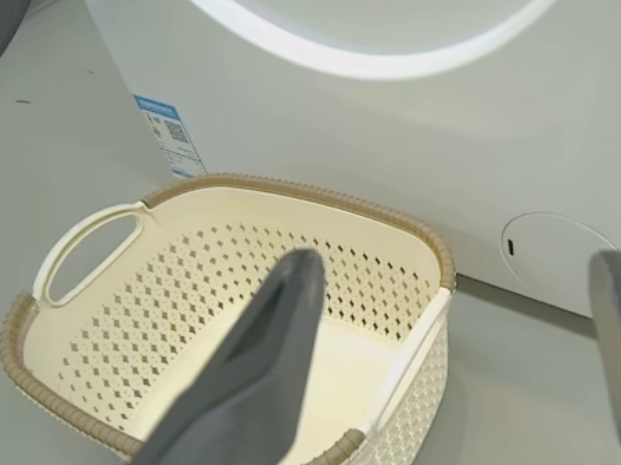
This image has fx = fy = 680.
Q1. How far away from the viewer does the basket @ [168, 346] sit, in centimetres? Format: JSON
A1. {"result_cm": 53.0}

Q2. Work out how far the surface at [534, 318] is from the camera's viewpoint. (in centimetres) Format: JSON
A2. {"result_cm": 58.9}

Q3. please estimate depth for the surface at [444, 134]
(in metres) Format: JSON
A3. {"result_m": 0.483}

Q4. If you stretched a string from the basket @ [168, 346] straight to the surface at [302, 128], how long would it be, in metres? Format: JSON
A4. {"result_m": 0.205}

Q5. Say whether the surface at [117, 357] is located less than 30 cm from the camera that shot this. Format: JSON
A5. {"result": false}

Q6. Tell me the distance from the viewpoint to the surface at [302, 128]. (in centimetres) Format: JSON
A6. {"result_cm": 58.0}

